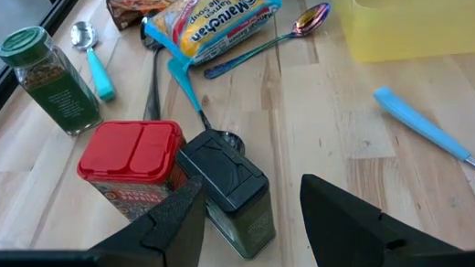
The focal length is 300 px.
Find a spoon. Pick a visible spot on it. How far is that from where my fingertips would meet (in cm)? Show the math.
Where the fingertips would meet: at (253, 187), depth ≈ 11.0 cm
Spoon: at (310, 21), depth ≈ 35.8 cm
Ahead = object depth − fingertip depth = 35.8 − 11.0 = 24.8 cm
Right of the fingertips ≈ 9.2 cm
Down from the fingertips ≈ -15.7 cm
Distance = √(ahead² + right² + down²) = √(24.8² + 9.2² + (-15.7)²) = 30.8 cm
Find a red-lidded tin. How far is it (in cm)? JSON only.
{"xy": [127, 165], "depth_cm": 18.4}
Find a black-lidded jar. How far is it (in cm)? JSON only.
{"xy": [208, 159], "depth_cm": 17.5}
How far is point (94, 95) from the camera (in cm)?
33.7
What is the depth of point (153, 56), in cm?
39.4
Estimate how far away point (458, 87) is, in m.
0.276
